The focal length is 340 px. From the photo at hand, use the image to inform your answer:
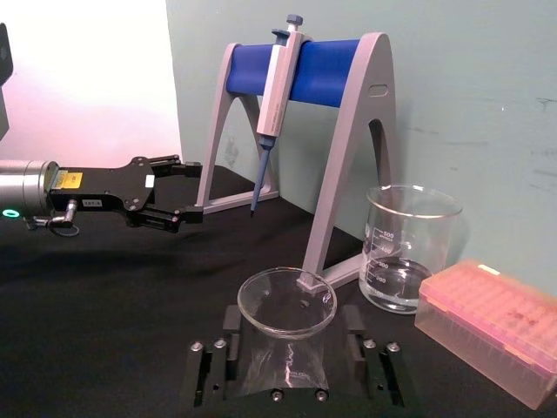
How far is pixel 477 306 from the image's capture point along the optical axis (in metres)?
0.299

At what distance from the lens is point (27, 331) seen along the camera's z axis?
33.2cm

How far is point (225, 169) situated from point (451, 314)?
64.0 centimetres

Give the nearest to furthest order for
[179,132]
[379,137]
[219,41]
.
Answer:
[379,137] → [219,41] → [179,132]

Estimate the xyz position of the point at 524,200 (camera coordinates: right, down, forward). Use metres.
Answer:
(0.237, -0.008, 0.325)

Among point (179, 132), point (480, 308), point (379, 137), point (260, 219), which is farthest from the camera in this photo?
point (179, 132)

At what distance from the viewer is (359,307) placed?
37.2 centimetres

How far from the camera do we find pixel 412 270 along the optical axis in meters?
0.344

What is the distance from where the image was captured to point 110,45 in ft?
2.989

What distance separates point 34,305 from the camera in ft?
1.206

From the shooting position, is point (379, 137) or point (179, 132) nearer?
point (379, 137)

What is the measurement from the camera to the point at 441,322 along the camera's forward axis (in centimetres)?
31.9

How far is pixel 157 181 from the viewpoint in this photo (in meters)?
0.759

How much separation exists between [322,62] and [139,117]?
793 millimetres

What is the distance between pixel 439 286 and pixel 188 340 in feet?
0.798

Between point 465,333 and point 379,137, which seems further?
point 379,137

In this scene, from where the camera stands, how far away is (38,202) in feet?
1.071

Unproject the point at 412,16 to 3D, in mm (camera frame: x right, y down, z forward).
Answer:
(151, -213, 377)

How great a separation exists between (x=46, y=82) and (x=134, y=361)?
870 mm

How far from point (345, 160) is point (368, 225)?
74 mm

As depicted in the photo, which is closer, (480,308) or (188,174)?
(480,308)

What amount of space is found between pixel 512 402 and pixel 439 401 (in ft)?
0.192

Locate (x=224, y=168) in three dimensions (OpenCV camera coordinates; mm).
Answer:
(-130, -101, 856)
